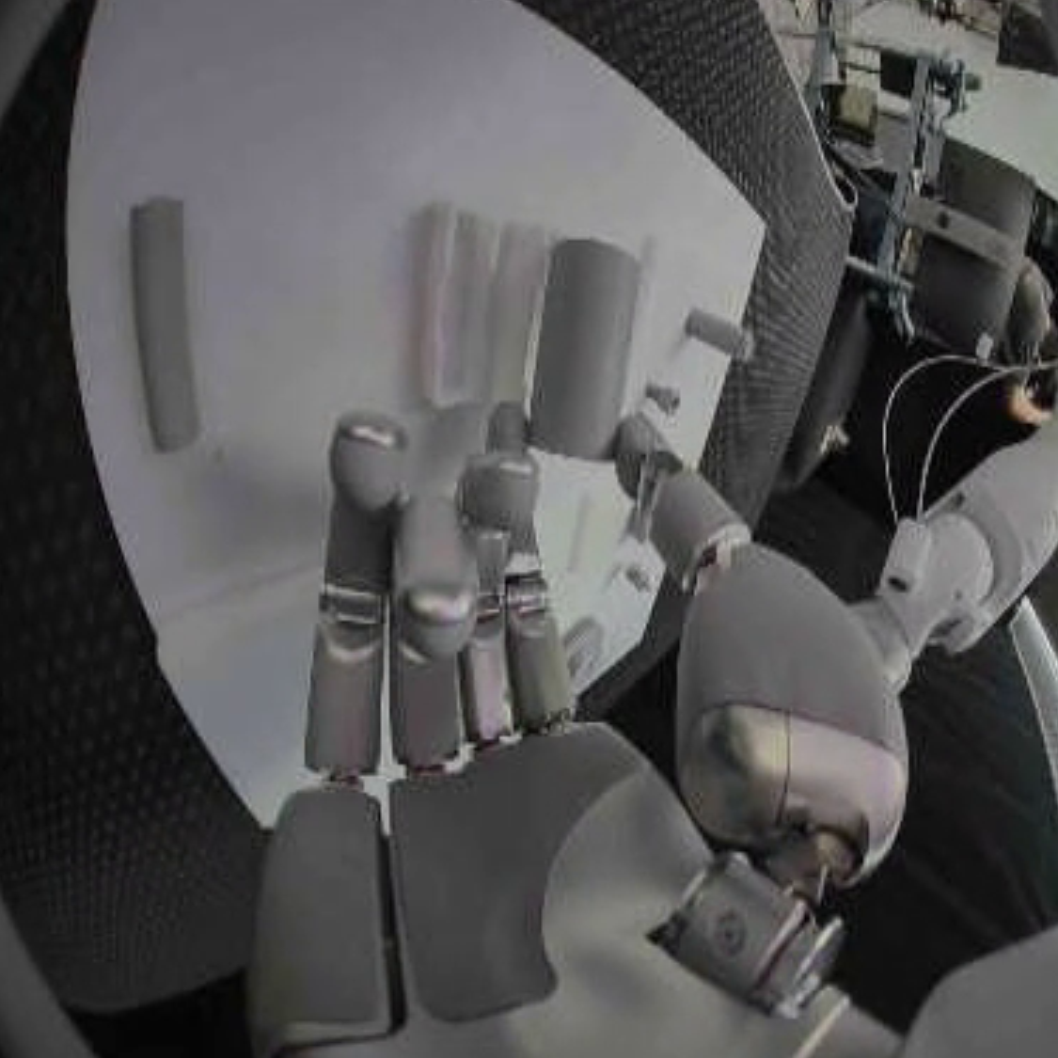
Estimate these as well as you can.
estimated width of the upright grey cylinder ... 1.2 inches.
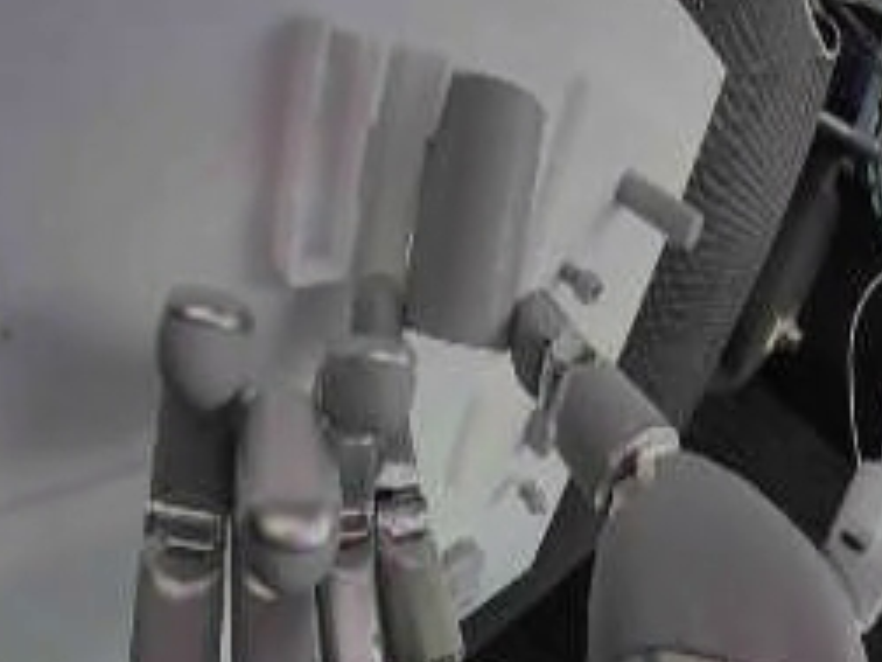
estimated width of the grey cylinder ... 1.2 inches.
